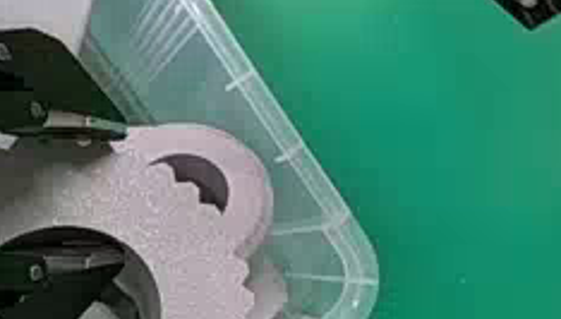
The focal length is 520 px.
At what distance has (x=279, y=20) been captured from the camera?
19.19 inches

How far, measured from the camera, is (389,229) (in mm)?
492

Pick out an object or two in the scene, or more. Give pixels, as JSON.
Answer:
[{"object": "smaller gray ring", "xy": [250, 193]}]

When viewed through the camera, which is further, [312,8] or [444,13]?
[444,13]

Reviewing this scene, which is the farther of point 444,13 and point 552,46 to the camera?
point 552,46

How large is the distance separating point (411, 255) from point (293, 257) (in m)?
0.190

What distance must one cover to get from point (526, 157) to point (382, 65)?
21.9cm

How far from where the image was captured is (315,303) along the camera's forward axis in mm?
317

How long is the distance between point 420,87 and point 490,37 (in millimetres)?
134

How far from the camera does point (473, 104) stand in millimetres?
569

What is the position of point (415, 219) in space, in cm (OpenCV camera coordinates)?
(13.6, 6.0, 50.7)

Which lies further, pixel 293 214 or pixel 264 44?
pixel 264 44

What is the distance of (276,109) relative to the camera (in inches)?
11.28

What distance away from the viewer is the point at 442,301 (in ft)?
1.642

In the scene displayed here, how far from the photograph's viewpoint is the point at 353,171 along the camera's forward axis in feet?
1.605

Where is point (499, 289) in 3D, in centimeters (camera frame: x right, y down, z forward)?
(23.9, 14.1, 53.5)

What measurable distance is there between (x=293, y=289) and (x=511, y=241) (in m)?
0.328

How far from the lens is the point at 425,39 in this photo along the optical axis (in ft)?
1.824
